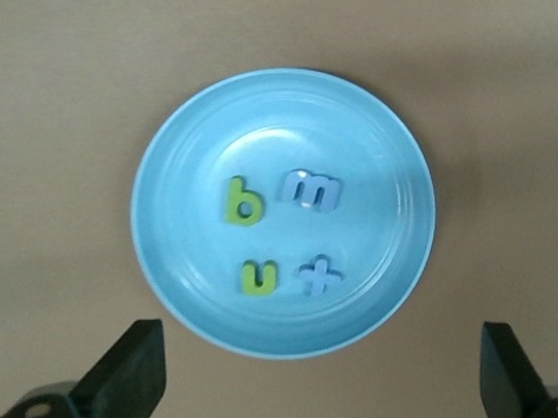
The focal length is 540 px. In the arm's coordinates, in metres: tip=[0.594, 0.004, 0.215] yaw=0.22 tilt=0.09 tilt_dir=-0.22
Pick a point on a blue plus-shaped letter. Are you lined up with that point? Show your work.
Blue plus-shaped letter: at (316, 274)
Going straight down, the gripper lands at: (316, 201)
Error right in the image ≈ -0.001 m
Error up in the image ≈ -0.052 m
Image right, in the arm's axes = (cos(yaw), sin(yaw)) = (cos(0.22), sin(0.22)) = (0.976, 0.218)
Image up, in the arm's axes = (-sin(yaw), cos(yaw)) = (-0.218, 0.976)
Move = error right × image right + error up × image up = -0.001 × (0.976, 0.218) + (-0.052) × (-0.218, 0.976) = (0.010, -0.051) m
Goal = tip + move = (0.594, 0.004) + (0.010, -0.051) = (0.604, -0.047) m
Length of the move = √(0.010² + (-0.051)²) = 0.052 m
Lined up (within 0.02 m)? 0.052 ≥ 0.02, so no
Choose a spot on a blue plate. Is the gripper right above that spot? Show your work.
Blue plate: at (283, 212)
Going straight down, the gripper lands at: (316, 201)
Error right in the image ≈ -0.023 m
Error up in the image ≈ -0.007 m
Image right, in the arm's axes = (cos(yaw), sin(yaw)) = (cos(0.22), sin(0.22)) = (0.976, 0.218)
Image up, in the arm's axes = (-sin(yaw), cos(yaw)) = (-0.218, 0.976)
Move = error right × image right + error up × image up = -0.023 × (0.976, 0.218) + (-0.007) × (-0.218, 0.976) = (-0.021, -0.012) m
Goal = tip + move = (0.594, 0.004) + (-0.021, -0.012) = (0.573, -0.008) m
Length of the move = √((-0.021)² + (-0.012)²) = 0.024 m
Lined up (within 0.02 m)? 0.024 ≥ 0.02, so no
